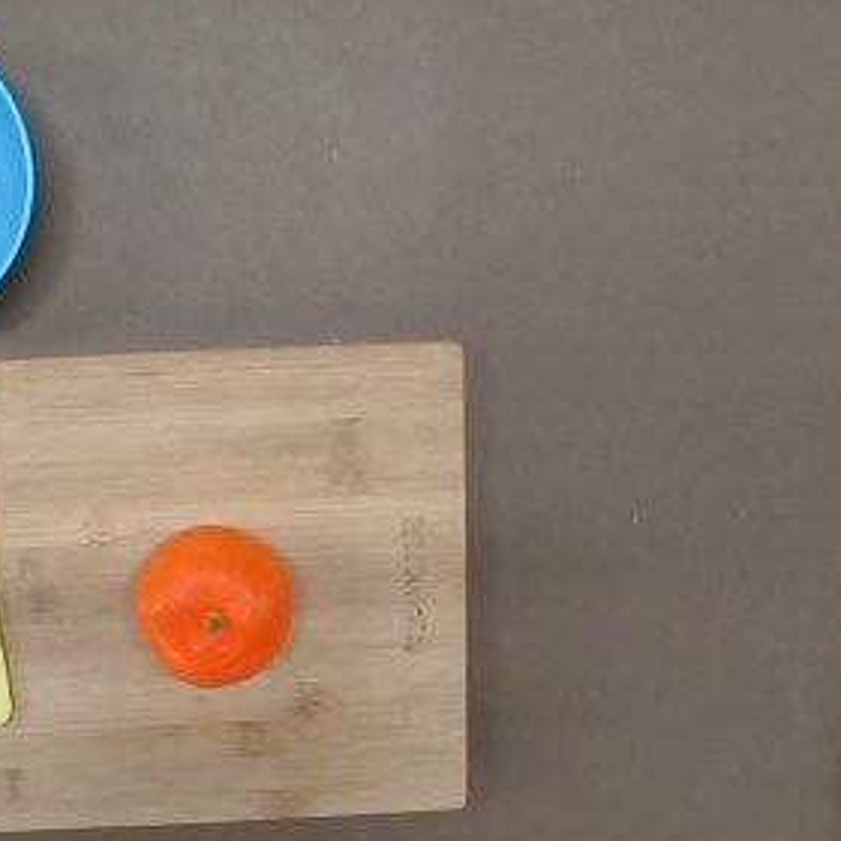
(1) Is a right pan the correct fix for the orange at pixel (208, 590) being off-centre?
A. no B. yes
Solution: A.
(2) In a 1x2 grid whose cells are indexed by increasing x, which cell contains the orange at pixel (208, 590), column 1 or column 0?
A. column 1 B. column 0
Solution: B.
